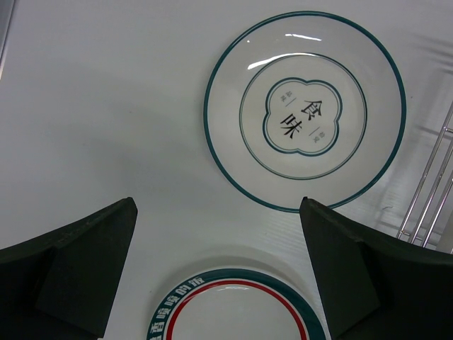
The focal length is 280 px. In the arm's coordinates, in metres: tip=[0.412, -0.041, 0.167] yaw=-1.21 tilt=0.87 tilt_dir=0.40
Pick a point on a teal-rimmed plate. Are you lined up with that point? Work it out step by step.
Teal-rimmed plate: pixel (304, 110)
Where the gripper would land, going straight down: (229, 187)
Error right in the image ≈ 0.080 m
Error up in the image ≈ 0.082 m
Image right, in the arm's axes = (cos(yaw), sin(yaw)) = (cos(-1.21), sin(-1.21)) = (0.353, -0.936)
Image up, in the arm's axes = (-sin(yaw), cos(yaw)) = (0.936, 0.353)
Move = error right × image right + error up × image up = 0.080 × (0.353, -0.936) + 0.082 × (0.936, 0.353) = (0.105, -0.046) m
Target = tip + move = (0.412, -0.041) + (0.105, -0.046) = (0.517, -0.087) m
Distance to move = √(0.105² + (-0.046)²) = 0.115 m
Lined up (within 0.02 m)? 0.115 ≥ 0.02, so no
